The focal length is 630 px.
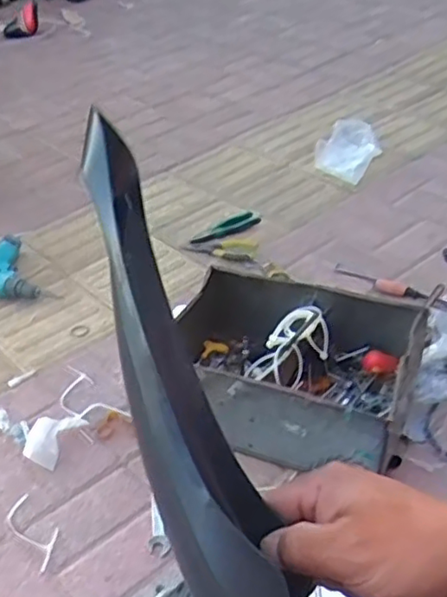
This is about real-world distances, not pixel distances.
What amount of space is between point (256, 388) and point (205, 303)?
1.043 ft

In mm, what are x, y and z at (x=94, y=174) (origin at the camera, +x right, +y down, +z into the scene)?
(-75, -70, 371)

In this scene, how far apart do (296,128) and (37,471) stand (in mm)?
1242

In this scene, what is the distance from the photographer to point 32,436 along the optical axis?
3.390 feet

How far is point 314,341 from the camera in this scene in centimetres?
110.4

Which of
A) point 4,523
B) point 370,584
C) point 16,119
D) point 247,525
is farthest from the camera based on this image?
point 16,119

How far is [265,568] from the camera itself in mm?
298

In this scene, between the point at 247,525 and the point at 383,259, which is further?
the point at 383,259

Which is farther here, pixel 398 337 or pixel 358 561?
pixel 398 337

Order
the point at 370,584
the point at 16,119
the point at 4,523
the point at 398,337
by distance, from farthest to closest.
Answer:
the point at 16,119 → the point at 398,337 → the point at 4,523 → the point at 370,584

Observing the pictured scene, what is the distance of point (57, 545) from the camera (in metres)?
0.910

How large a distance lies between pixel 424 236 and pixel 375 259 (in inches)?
4.42

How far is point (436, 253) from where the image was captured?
1419 millimetres

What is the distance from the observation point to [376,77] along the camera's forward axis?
2.131 m

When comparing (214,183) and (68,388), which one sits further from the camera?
(214,183)

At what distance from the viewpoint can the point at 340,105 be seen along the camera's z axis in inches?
83.85

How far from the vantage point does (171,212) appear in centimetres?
156.0

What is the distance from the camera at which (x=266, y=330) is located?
121.8 centimetres

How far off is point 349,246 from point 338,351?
0.405 metres

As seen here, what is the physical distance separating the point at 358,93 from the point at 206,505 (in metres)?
2.018

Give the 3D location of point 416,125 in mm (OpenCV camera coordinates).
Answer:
(513, -456, 1811)

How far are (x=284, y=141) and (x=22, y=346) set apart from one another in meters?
0.941

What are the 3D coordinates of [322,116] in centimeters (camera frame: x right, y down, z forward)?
(30.7, -56.0, 209.7)
